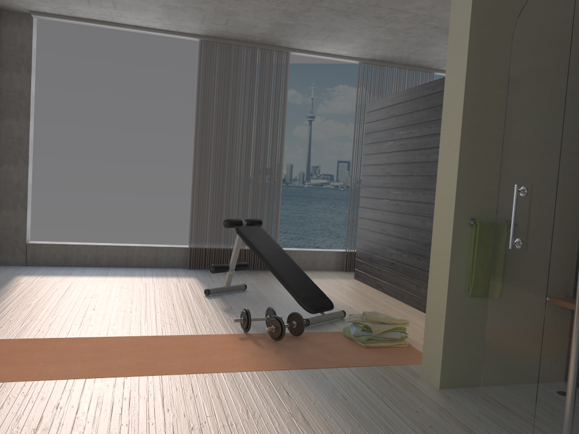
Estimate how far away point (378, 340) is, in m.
3.63
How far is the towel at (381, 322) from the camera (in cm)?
367.8
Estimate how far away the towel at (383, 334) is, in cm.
369.2
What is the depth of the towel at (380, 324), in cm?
370.5
